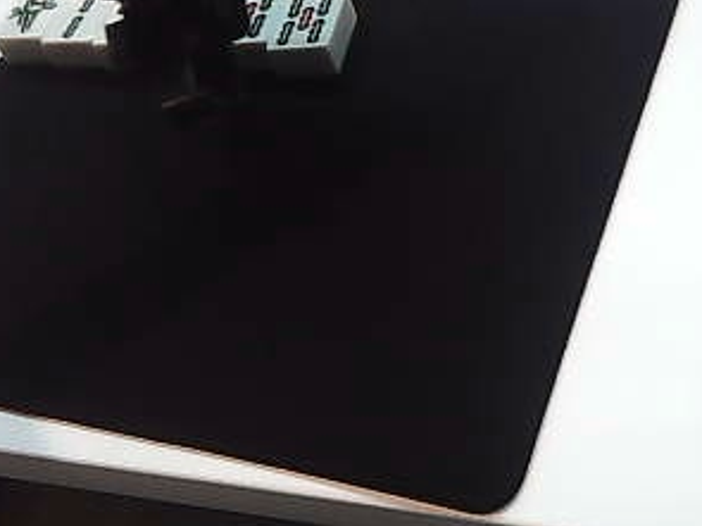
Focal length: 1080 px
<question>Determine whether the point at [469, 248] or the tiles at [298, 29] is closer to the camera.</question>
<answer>the point at [469, 248]</answer>
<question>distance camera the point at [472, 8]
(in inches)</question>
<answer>21.1 in</answer>
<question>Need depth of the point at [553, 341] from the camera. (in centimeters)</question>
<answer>39.6 cm</answer>
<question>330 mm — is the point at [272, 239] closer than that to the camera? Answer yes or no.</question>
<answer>no</answer>
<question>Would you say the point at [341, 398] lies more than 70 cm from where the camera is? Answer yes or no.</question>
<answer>no</answer>
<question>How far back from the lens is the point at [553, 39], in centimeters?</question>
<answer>50.4 cm</answer>
